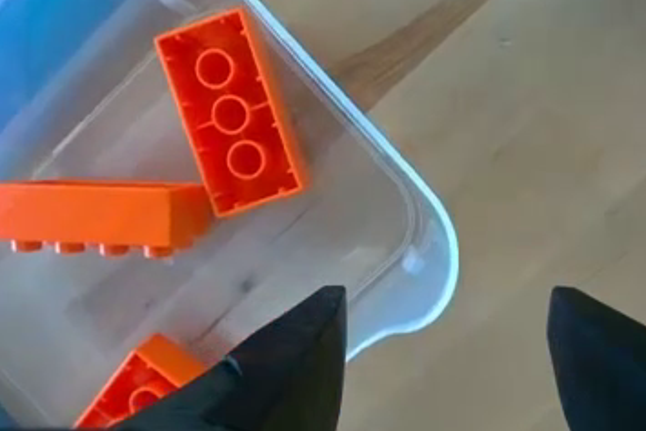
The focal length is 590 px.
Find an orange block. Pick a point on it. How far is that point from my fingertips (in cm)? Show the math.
Where the fingertips would meet: pixel (459, 317), depth: about 11.0 cm
Orange block: pixel (70, 215), depth: about 19.5 cm
Ahead = object depth - fingertip depth = 19.5 - 11.0 = 8.5 cm
Right of the fingertips: about -12.1 cm
Down from the fingertips: about -1.9 cm
Distance = sqrt(ahead^2 + right^2 + down^2) = sqrt(8.5^2 + (-12.1)^2 + (-1.9)^2) = 14.9 cm
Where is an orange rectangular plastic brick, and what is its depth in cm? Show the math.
Pixel: (232, 111)
Edge pixels: (200, 23), (264, 203)
Size in the image = sqrt((264 - 200)^2 + (203 - 23)^2) = 191 px
Physical size: about 6.4 cm
Depth = focal length * physical size / size in the image = 590 * 6.4 / 191 = 19.8 cm
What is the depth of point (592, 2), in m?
0.211
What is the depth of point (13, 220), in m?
0.197
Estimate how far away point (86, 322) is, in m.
0.236
